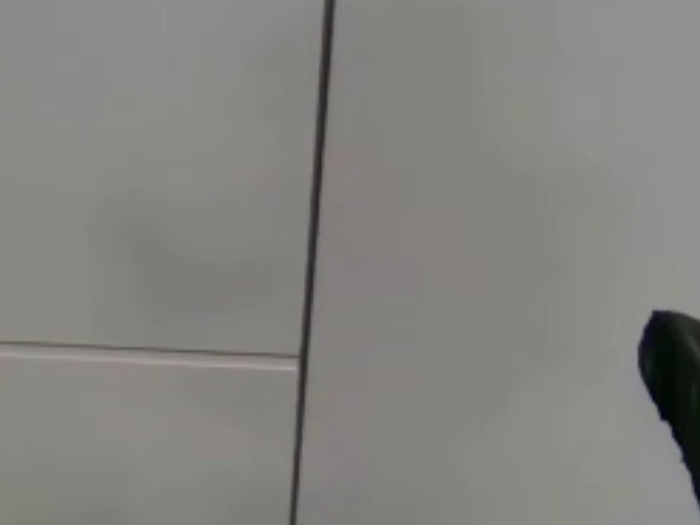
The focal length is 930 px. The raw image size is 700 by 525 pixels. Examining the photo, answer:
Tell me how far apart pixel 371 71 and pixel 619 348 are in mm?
121

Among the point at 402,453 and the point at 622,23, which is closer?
the point at 622,23

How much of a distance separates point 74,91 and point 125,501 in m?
0.154

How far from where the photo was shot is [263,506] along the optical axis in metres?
0.317

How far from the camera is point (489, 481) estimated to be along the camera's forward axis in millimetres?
323

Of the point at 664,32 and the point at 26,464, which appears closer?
the point at 664,32

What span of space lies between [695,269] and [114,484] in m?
0.191

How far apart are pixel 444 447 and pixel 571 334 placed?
6.0cm

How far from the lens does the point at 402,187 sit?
24.1cm

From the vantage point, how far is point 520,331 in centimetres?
27.7

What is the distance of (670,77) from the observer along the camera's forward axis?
22.7cm

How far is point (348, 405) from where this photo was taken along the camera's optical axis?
292mm

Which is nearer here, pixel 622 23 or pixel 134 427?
pixel 622 23

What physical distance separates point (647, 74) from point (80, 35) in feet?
0.426

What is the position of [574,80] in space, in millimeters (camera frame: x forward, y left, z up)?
(226, -51, 41)

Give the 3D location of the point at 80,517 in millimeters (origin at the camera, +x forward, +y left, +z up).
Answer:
(313, 96, -91)

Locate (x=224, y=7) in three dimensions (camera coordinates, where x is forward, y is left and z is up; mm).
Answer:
(206, 28, 56)

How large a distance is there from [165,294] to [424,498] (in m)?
0.129

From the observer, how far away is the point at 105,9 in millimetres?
204

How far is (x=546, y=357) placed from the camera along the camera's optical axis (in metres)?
0.285

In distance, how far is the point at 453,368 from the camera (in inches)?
11.24
